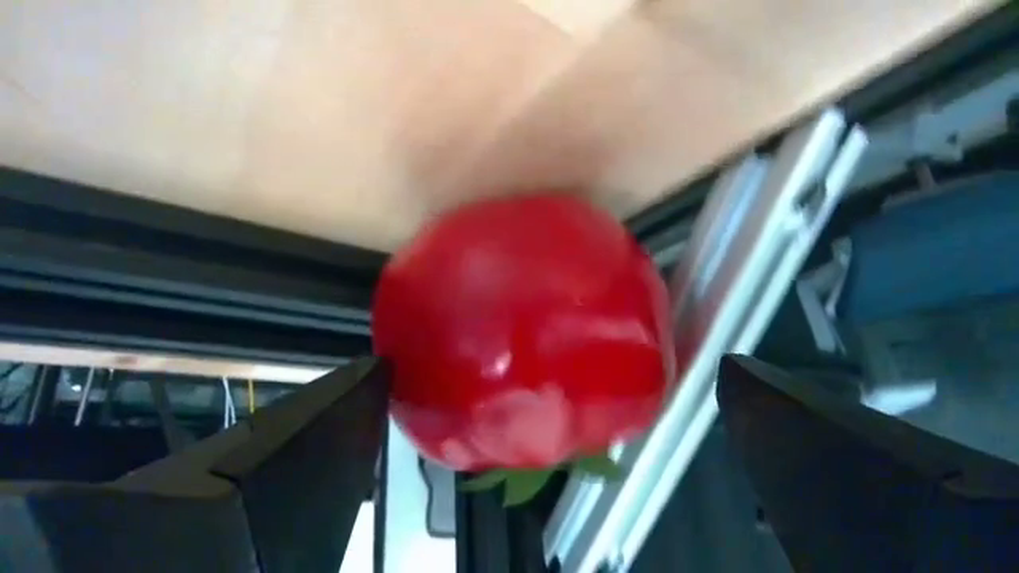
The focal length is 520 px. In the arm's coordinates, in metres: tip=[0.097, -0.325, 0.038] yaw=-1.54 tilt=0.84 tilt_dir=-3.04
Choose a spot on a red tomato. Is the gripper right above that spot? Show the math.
Red tomato: at (521, 327)
Where the gripper would land: (560, 380)
Offset right in the image ≈ -0.008 m
Offset up in the image ≈ 0.012 m
Image right, in the arm's axes = (cos(yaw), sin(yaw)) = (cos(-1.54), sin(-1.54)) = (0.031, -1.000)
Image up, in the arm's axes = (-sin(yaw), cos(yaw)) = (1.000, 0.031)
Move = offset right * image right + offset up * image up = -0.008 * (0.031, -1.000) + 0.012 * (1.000, 0.031) = (0.012, 0.008) m
Target = tip + move = (0.097, -0.325) + (0.012, 0.008) = (0.109, -0.317) m
Distance to move = sqrt(0.012^2 + 0.008^2) = 0.014 m
Lined up (within 0.02 m)? 0.014 < 0.02, so yes
